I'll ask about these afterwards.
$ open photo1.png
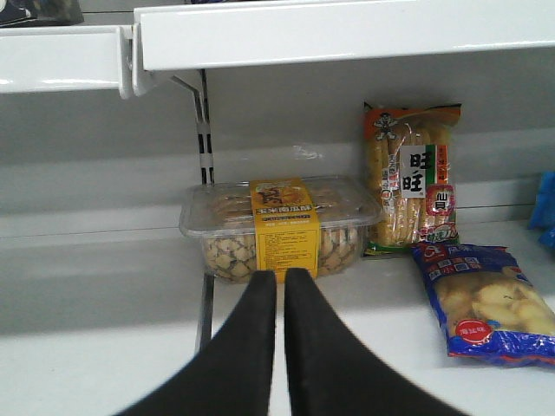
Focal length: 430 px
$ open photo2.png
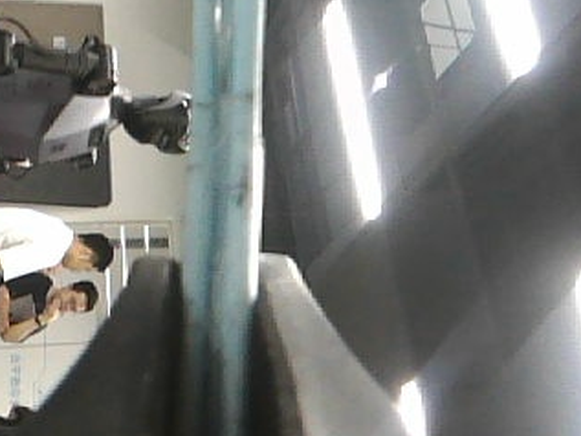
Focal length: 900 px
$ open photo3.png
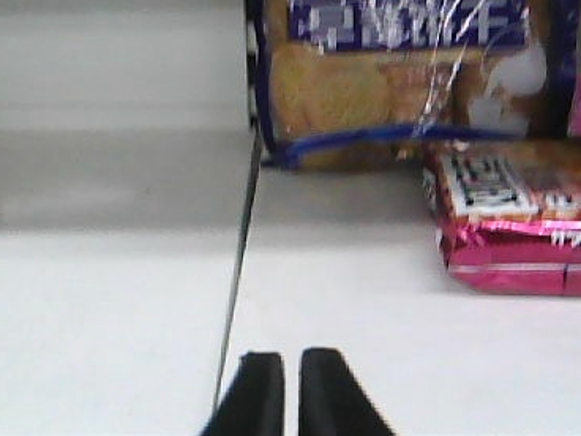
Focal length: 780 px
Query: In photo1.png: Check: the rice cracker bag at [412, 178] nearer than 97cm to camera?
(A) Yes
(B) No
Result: A
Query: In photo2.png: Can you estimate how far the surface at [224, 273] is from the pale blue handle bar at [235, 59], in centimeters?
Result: 2.3cm
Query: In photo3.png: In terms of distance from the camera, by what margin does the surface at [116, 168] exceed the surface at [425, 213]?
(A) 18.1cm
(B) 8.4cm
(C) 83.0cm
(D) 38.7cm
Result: B
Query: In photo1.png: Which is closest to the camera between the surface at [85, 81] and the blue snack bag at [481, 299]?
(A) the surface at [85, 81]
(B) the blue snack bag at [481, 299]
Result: A
